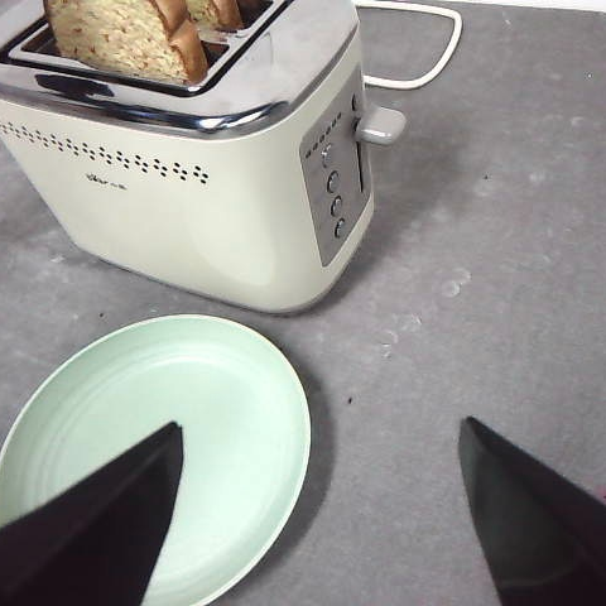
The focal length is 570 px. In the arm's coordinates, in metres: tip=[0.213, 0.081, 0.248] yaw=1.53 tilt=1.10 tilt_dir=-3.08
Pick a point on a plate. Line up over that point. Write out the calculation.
Plate: at (216, 436)
Where the gripper would land: below the image
Offset right in the image ≈ -0.109 m
Offset up in the image ≈ 0.123 m
Image right, in the arm's axes = (cos(yaw), sin(yaw)) = (cos(1.53), sin(1.53)) = (0.041, 0.999)
Image up, in the arm's axes = (-sin(yaw), cos(yaw)) = (-0.999, 0.041)
Move = offset right × image right + offset up × image up = -0.109 × (0.041, 0.999) + 0.123 × (-0.999, 0.041) = (-0.127, -0.104) m
Goal = tip + move = (0.213, 0.081) + (-0.127, -0.104) = (0.086, -0.023) m
Distance to move = √((-0.127)² + (-0.104)²) = 0.164 m
Already lined up (within 0.02 m)? 0.164 ≥ 0.02, so no
